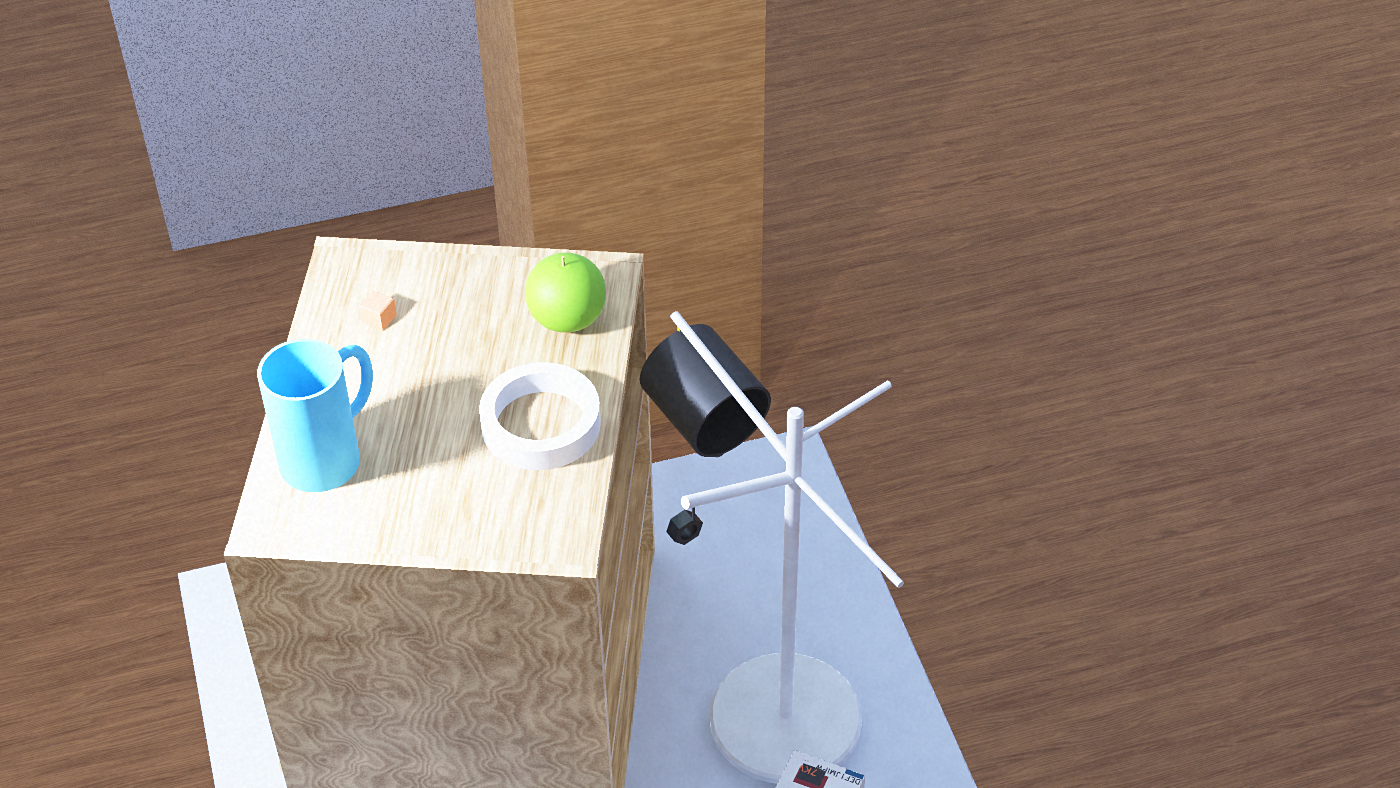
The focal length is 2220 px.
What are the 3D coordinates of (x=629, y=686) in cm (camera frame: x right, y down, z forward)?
(-7.0, 29.2, 221.0)

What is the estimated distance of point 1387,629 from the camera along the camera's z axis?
327.5 centimetres

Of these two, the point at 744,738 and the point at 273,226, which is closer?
the point at 744,738

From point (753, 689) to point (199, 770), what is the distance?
1.222 meters

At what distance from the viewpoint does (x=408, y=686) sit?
6.258 ft

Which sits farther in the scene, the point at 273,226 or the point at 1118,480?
the point at 273,226

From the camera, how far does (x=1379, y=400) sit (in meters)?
3.582

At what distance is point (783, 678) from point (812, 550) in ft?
0.781

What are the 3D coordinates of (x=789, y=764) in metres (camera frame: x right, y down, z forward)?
(0.082, 0.339, 2.026)

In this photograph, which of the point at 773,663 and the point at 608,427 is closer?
the point at 608,427

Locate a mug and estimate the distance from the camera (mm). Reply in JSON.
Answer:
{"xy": [317, 419], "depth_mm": 1773}

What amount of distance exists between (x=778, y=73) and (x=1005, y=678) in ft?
4.622

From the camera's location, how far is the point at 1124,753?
313.4 cm

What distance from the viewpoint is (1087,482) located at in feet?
11.389

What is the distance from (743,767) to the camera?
2.144 meters

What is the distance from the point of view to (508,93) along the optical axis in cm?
311.2

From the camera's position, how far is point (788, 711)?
2.170 metres

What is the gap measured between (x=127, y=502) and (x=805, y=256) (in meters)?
1.205
